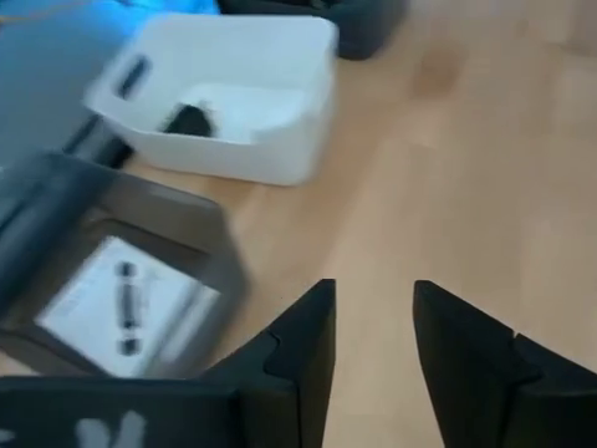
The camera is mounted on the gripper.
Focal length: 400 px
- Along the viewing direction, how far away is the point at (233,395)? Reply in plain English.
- The range from the camera to the point at (233,395) is 3.5 cm.
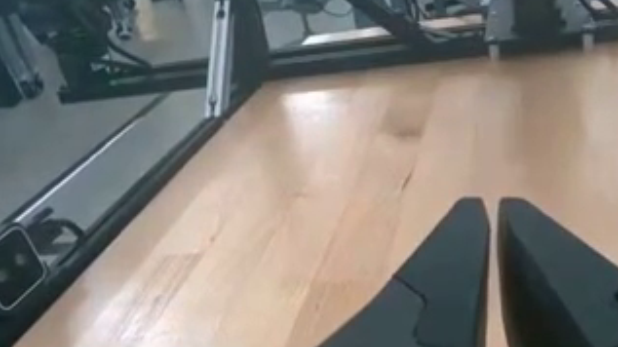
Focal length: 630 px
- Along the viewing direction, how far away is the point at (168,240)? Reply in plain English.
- The range from the camera to the point at (168,240) is 51.9 cm.
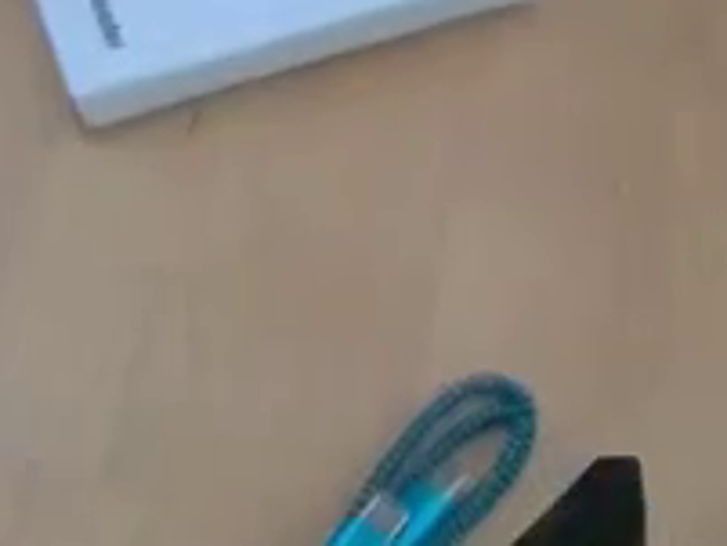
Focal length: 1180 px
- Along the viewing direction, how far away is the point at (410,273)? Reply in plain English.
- The range from the camera to the point at (410,273) is 26.5 cm.
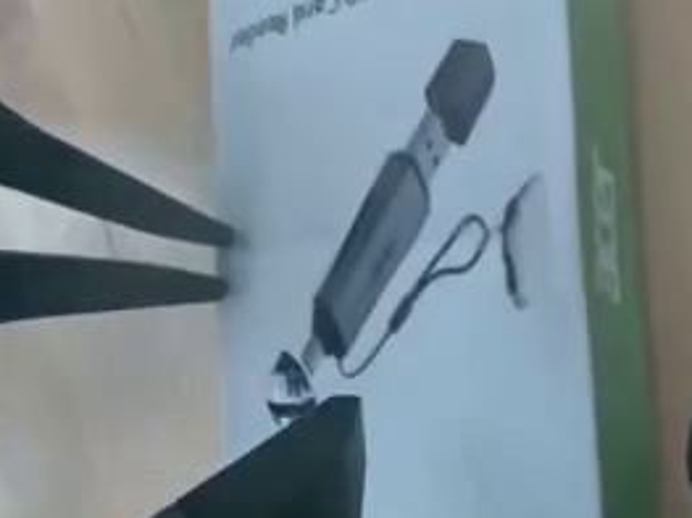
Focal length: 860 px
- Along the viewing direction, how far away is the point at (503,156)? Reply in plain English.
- The range from the camera to the point at (503,156) is 12.6 cm.
